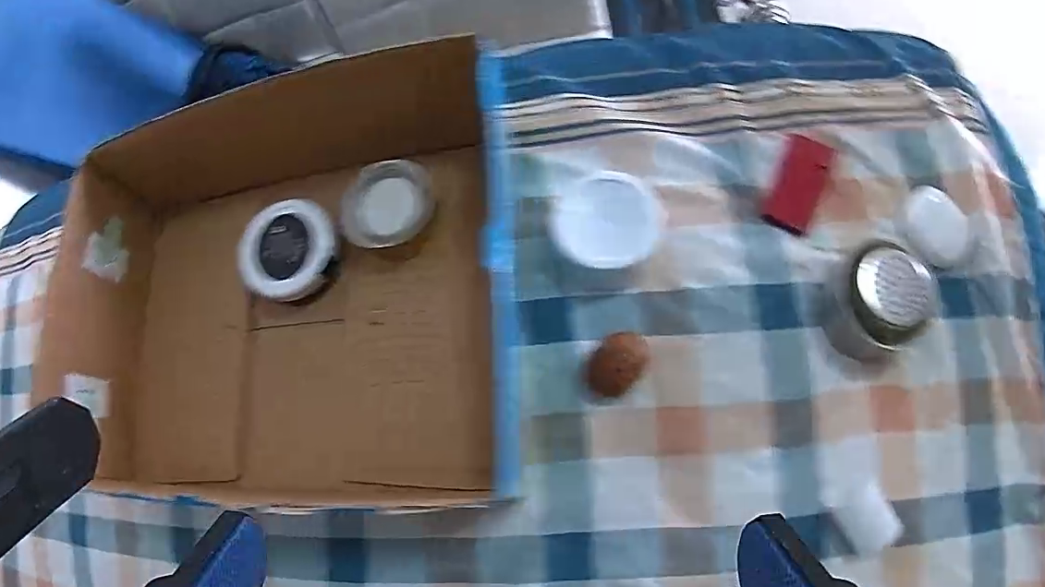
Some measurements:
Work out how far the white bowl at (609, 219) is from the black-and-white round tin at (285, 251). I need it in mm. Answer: roughly 207 mm
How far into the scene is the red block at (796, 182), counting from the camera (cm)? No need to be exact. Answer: roughly 31 cm
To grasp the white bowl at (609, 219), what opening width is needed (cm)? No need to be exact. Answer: roughly 7 cm
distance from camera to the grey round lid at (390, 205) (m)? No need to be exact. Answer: roughly 0.34 m
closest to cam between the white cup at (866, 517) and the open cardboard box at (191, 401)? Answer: the white cup
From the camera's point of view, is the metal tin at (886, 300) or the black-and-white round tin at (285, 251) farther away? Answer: the black-and-white round tin
